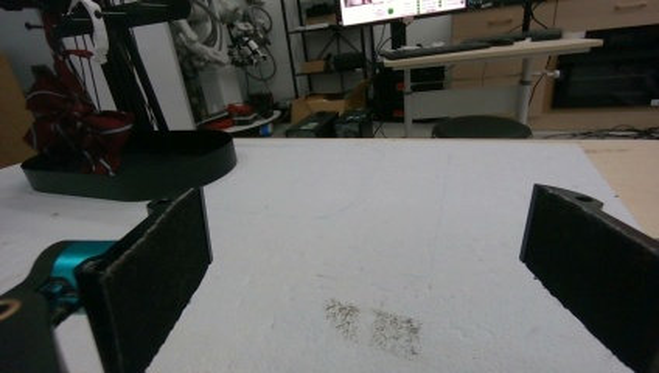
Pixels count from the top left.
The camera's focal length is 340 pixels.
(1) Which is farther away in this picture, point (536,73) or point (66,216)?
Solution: Point (536,73).
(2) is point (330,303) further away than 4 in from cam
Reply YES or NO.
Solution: YES.
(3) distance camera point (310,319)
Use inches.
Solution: Approx. 6.8 in.
